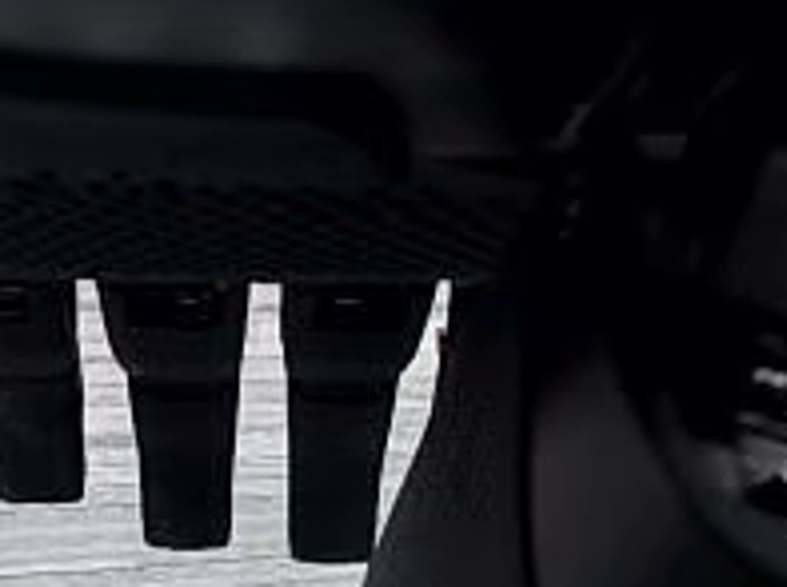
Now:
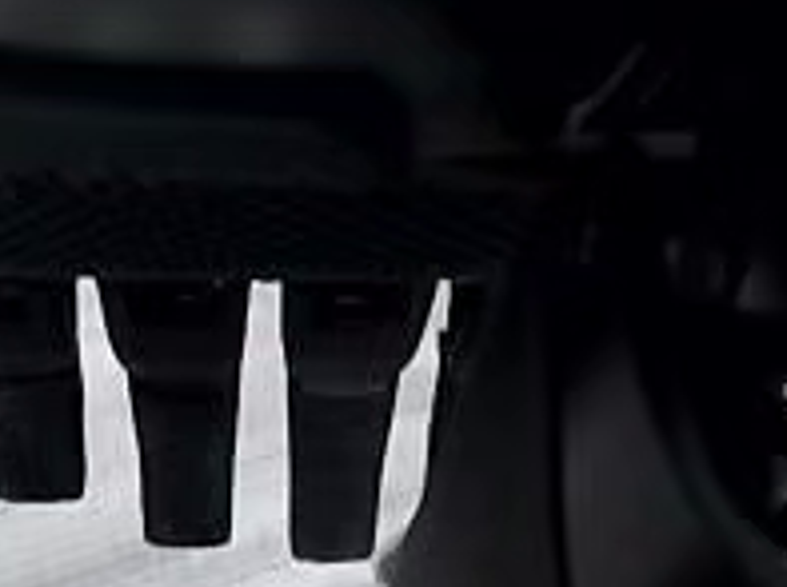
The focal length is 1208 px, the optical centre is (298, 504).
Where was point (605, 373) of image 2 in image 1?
on the gripper
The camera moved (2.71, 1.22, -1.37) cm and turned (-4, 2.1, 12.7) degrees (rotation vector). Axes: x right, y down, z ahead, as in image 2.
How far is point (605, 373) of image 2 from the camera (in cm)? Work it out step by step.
In image 1: it moves with the camera, so can't triangulate
Depth by eye ≈ 5.5 cm
